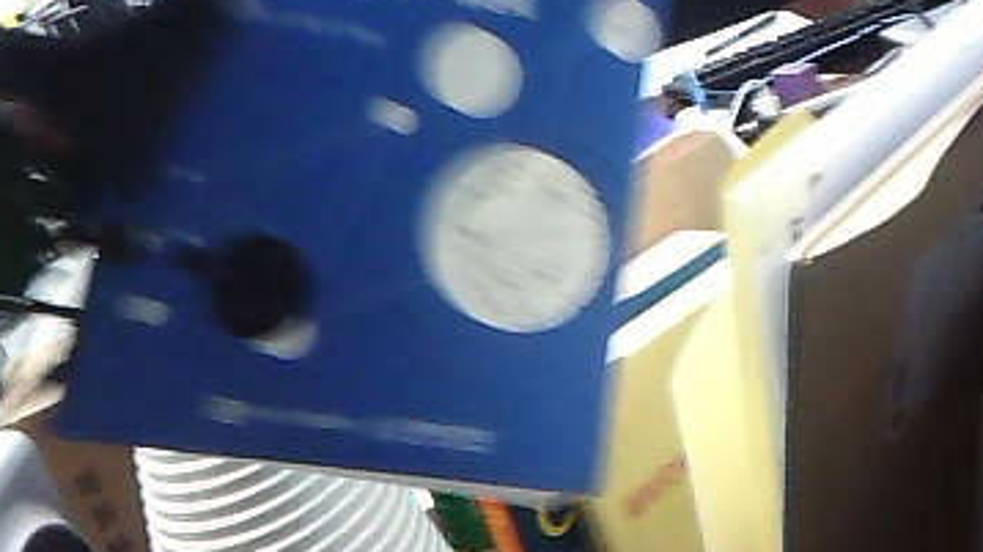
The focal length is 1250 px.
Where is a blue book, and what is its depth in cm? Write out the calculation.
Location: (377, 215)
Edge pixels: (198, 84), (627, 169)
Size in the image = √((627 − 198)² + (169 − 84)²) = 437 px
Physical size ≈ 13.5 cm
Distance from the camera = focal length × physical size / size in the image = 1250 × 13.5 / 437 = 38.6 cm
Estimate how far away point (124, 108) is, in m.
0.36
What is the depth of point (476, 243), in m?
0.38
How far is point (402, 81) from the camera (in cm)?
38.3
